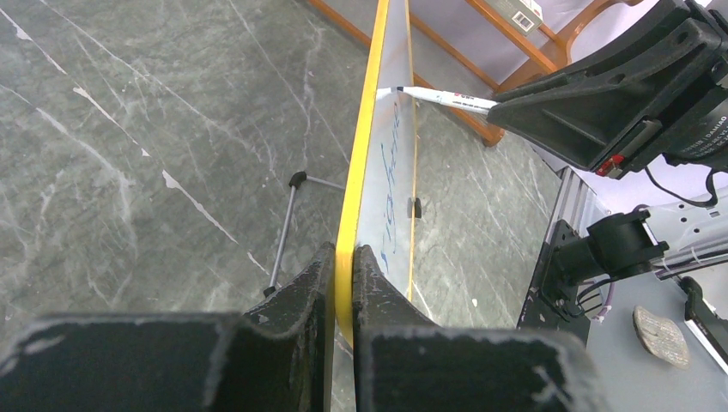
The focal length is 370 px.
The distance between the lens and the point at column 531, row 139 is 10.6in.
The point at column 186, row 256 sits 13.0in from the camera.
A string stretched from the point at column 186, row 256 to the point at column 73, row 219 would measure 3.6in.
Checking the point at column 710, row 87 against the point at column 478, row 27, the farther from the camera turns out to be the point at column 478, row 27.
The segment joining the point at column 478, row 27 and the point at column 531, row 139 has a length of 19.2in.
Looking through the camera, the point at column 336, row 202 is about 17.3in away.
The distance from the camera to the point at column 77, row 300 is 10.8in.
